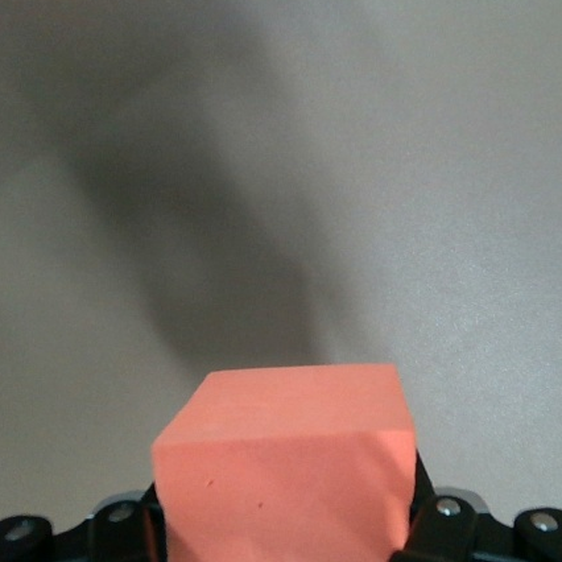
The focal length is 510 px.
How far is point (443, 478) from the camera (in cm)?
26.5
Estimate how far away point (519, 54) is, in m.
0.251
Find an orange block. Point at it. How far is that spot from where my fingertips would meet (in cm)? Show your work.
Where the fingertips would meet: at (299, 455), depth ≈ 16.4 cm
Orange block: at (284, 466), depth ≈ 11.6 cm
Forward = object depth - fingertip depth = 11.6 - 16.4 = -4.8 cm
Right of the fingertips ≈ 0.0 cm
Down from the fingertips ≈ -1.5 cm
Straight-line distance = sqrt(forward^2 + right^2 + down^2) = sqrt((-4.8)^2 + 0.0^2 + (-1.5)^2) = 5.0 cm
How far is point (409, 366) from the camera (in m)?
0.262
